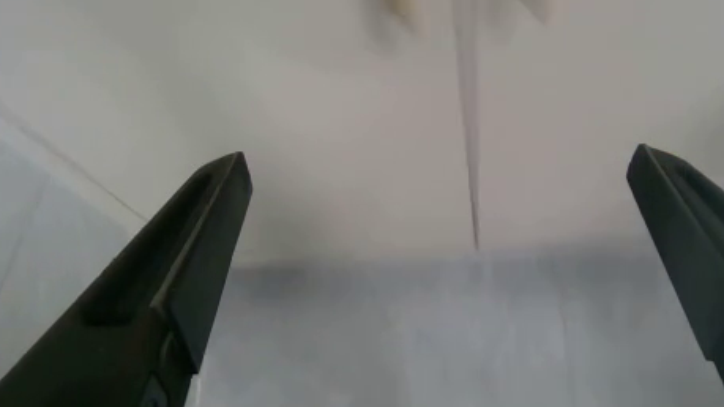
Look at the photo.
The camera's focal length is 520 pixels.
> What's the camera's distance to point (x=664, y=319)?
~685 millimeters
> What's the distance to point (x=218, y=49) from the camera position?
~357 millimeters
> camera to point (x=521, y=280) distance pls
~746 millimeters
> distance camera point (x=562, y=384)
~677 millimeters
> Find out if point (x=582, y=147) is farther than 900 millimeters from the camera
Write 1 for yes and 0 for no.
0
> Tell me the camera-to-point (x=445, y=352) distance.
~722 millimeters
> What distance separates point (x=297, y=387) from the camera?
~746 millimeters
